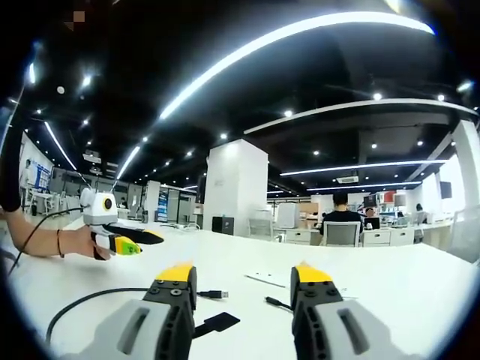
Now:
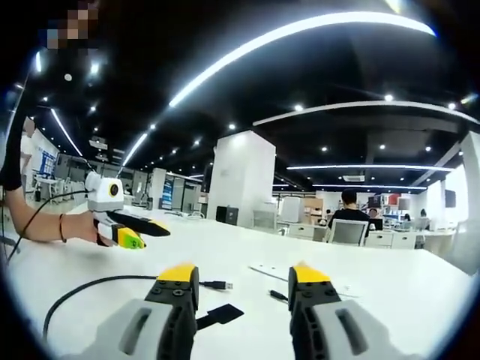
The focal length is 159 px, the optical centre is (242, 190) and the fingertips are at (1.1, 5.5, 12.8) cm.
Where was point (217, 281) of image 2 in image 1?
[213, 291]
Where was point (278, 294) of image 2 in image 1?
[274, 300]
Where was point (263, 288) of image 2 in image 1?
[259, 295]
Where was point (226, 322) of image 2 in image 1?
[223, 329]
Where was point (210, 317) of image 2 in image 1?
[206, 326]
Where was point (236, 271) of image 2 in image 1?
[232, 280]
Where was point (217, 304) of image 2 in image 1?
[213, 312]
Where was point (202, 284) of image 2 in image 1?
[198, 294]
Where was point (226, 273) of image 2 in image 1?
[222, 282]
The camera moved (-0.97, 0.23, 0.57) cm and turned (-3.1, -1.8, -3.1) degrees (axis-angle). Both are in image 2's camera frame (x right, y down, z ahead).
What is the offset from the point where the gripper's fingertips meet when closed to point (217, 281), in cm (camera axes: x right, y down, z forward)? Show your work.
Same point in image 1: (213, 291)
Lens distortion: too large to triangulate
Estimated depth ≈ 24.7 cm
Right of the camera ≈ -4.4 cm
Down from the camera ≈ 16.2 cm
From the fingertips = (right, down, depth) − fingertips = (-4.4, 16.2, 24.7) − (1.1, 5.5, 12.8) = (-5.5, 10.7, 11.9) cm
Would the fingertips close on that exact spot? no
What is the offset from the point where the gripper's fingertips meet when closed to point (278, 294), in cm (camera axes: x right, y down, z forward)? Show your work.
Same point in image 1: (274, 300)
Lens distortion: too large to triangulate
Estimated depth ≈ 22.9 cm
Right of the camera ≈ 6.3 cm
Down from the camera ≈ 18.1 cm
From the fingertips = (right, down, depth) − fingertips = (6.3, 18.1, 22.9) − (1.1, 5.5, 12.8) = (5.2, 12.6, 10.1) cm
Would the fingertips close on that exact spot? no
